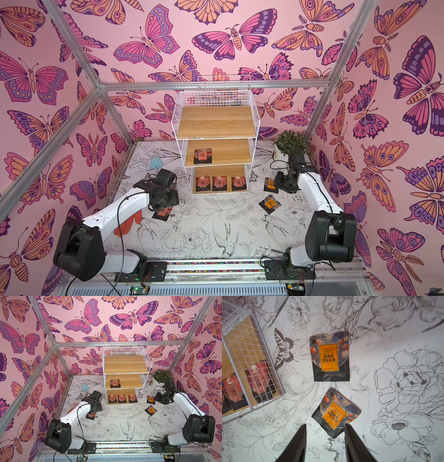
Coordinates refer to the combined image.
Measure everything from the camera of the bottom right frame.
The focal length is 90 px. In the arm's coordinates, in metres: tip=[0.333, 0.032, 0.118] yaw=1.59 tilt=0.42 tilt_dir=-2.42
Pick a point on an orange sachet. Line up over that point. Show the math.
Orange sachet: pixel (336, 414)
Spot straight below the gripper: (340, 395)
Offset right in the image: about -0.006 m
Offset up in the image: about -0.037 m
Image right, in the arm's axes = (cos(yaw), sin(yaw)) = (cos(1.59), sin(1.59)) = (-0.019, 1.000)
Image up, in the arm's axes = (-sin(yaw), cos(yaw)) = (-1.000, -0.019)
Move = offset right * image right + offset up * image up = -0.006 * (-0.019, 1.000) + (-0.037) * (-1.000, -0.019) = (0.037, -0.005) m
New position = tip + move = (0.333, 0.032) + (0.037, -0.005) = (0.370, 0.027) m
Distance to move = sqrt(0.037^2 + (-0.005)^2) = 0.037 m
Lined up to begin with (within 0.02 m)? 0.037 >= 0.02, so no
